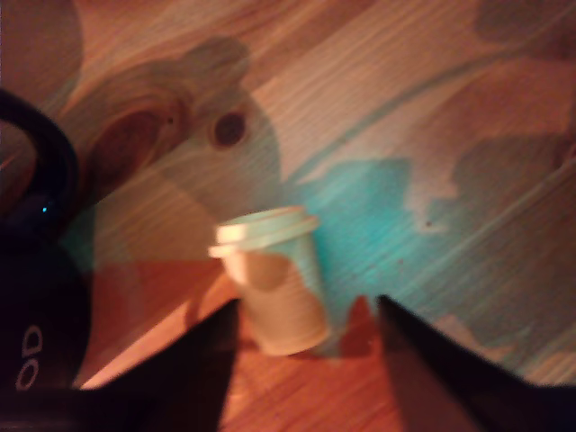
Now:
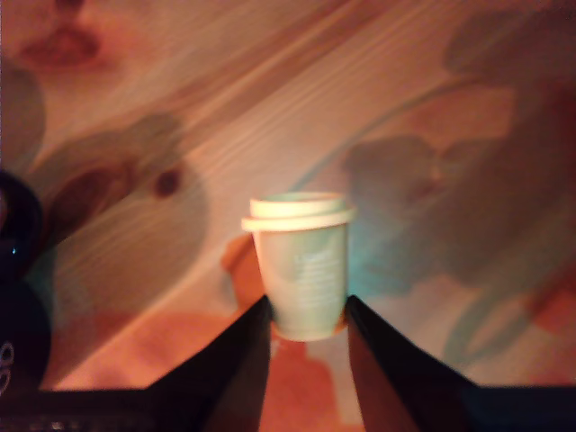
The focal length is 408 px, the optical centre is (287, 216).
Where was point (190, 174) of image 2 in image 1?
[256, 118]
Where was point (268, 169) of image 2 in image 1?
[359, 112]
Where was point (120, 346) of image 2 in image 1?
[172, 328]
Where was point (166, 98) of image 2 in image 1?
[229, 17]
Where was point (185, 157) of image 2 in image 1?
[252, 95]
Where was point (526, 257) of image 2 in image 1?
out of view
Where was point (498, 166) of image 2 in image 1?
out of view
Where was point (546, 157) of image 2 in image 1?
out of view
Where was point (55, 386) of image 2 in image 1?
[96, 372]
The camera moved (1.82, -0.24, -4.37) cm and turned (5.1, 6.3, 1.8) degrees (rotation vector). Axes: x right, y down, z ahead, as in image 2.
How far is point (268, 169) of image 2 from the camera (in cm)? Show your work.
In image 1: (359, 112)
Lens distortion: small
Corrected for the turn = (359, 112) rotated by (-5.1, -6.3, -1.8) degrees = (310, 150)
Parallax in x = 310 − 268 = 42 px
Pixels from centre = 310 − 287 = 23 px
Depth = (focal length × move right − pixels from centre × move ahead) / parallax = (408 × 1.82 − 23 × (-4.37)) / 42 = (742.56 − (-100.51)) / 42 = 843.07 / 42 = 20.1 cm
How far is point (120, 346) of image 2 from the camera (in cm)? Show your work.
In image 1: (172, 328)
Lens distortion: small
Corrected for the turn = (172, 328) rotated by (-5.1, -6.3, -1.8) degrees = (122, 378)
Parallax in y = 378 − 346 = 32 px
Pixels from centre = 378 − 216 = 162 px
Depth = (focal length × move down − pixels from centre × move ahead) / parallax = (408 × (-0.24) − 162 × (-4.37)) / 32 = (-97.92 − (-707.94)) / 32 = 610.02 / 32 = 19.1 cm
